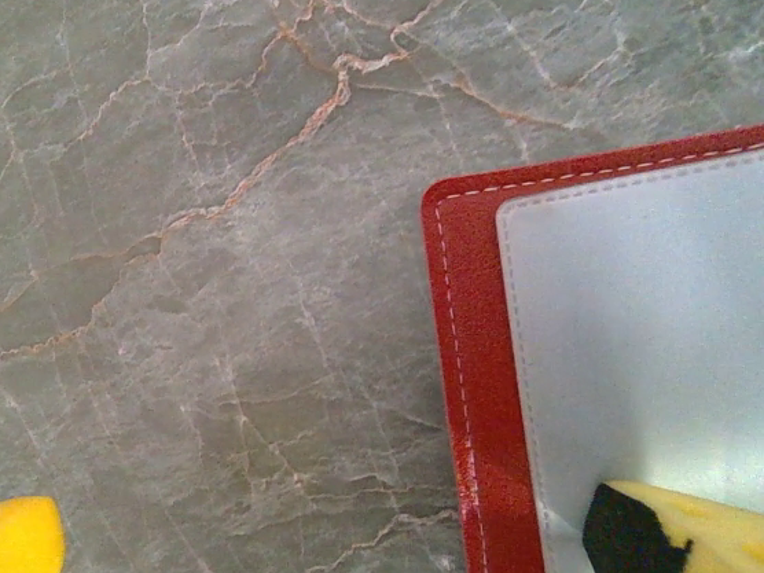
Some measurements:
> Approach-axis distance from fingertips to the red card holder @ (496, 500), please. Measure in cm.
0.7 cm
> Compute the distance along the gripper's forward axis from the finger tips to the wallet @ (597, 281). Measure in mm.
20 mm
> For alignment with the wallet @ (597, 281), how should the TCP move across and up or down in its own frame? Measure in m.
right by 0.048 m; up by 0.035 m
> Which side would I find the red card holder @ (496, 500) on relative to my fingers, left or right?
right
